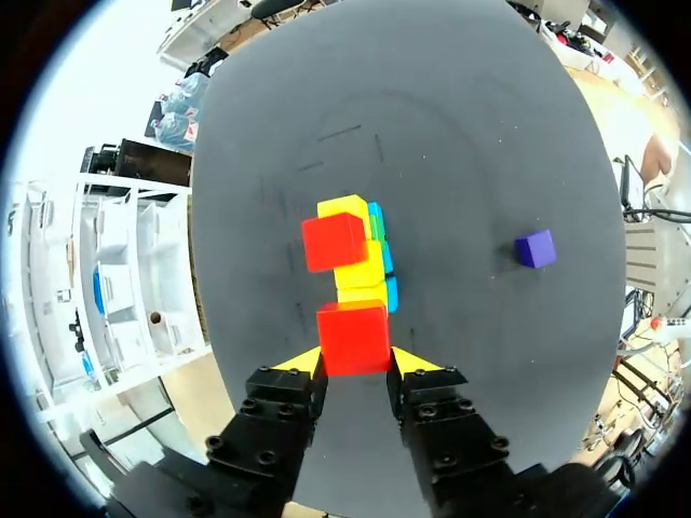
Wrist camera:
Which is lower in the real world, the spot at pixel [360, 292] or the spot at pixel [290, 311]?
spot at pixel [290, 311]
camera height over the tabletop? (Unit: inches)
9.2
